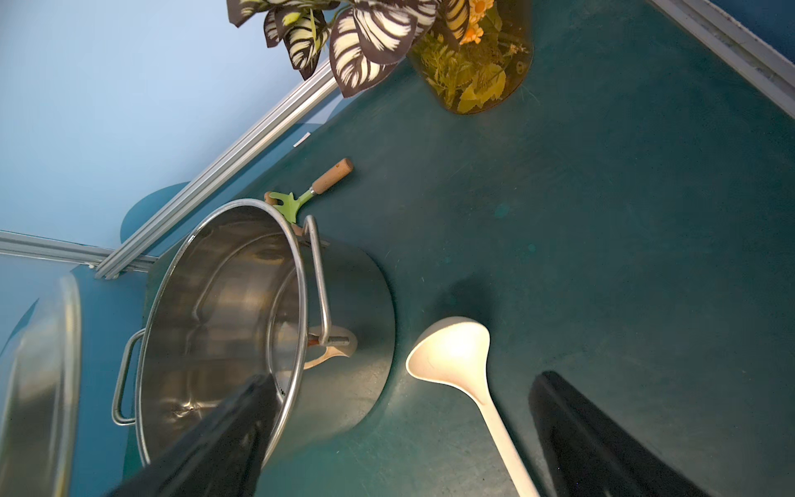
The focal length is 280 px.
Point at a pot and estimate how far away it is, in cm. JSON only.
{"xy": [238, 299], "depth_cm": 40.8}
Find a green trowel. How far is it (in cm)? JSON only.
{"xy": [291, 204], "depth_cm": 53.5}
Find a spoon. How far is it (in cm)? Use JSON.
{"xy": [448, 354], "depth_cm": 28.6}
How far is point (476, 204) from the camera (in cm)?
35.8
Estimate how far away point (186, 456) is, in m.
0.06
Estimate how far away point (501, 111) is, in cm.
37.4
